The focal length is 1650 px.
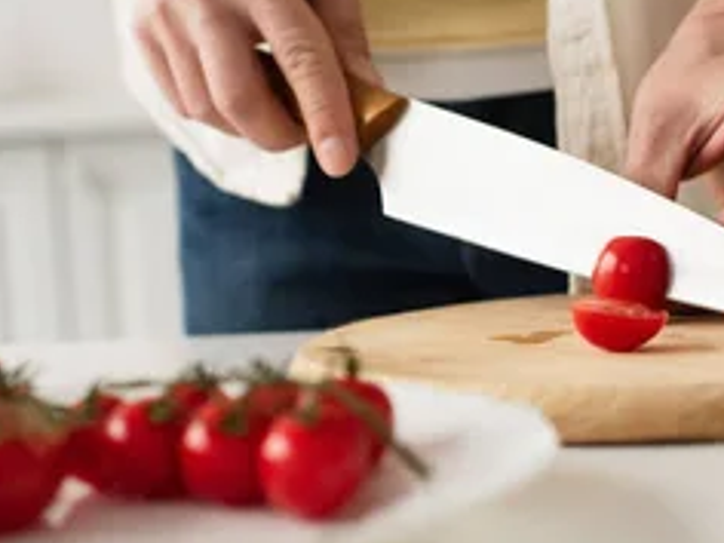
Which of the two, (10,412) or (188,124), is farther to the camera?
(188,124)

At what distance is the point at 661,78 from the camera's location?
89cm

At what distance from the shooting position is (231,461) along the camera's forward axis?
45 centimetres

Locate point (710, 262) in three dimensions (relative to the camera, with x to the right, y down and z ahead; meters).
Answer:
(0.17, 0.00, 0.79)

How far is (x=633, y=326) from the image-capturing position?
73 centimetres

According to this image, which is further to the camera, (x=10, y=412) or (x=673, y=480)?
(x=673, y=480)

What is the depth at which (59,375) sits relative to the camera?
0.82 metres

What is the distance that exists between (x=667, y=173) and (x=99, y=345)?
0.32 meters

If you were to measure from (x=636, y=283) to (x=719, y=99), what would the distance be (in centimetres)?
13

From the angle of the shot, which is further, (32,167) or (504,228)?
(32,167)

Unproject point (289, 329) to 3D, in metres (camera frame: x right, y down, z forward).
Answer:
(-0.05, 0.04, 1.08)

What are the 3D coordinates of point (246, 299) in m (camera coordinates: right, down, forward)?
(-0.07, 0.02, 1.08)

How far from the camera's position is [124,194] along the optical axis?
2119mm

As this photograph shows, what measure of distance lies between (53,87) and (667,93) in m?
1.91

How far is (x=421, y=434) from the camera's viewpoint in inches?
20.4

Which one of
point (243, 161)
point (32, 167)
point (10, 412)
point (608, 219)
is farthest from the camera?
point (32, 167)

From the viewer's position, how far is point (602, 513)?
1.65 ft

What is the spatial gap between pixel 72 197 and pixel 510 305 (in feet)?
4.20

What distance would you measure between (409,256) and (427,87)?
0.11 m

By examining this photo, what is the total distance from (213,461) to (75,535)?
0.13 ft

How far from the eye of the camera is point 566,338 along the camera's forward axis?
79 cm

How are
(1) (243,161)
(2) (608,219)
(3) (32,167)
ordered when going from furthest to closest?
(3) (32,167) > (1) (243,161) > (2) (608,219)

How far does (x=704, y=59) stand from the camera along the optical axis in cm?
89
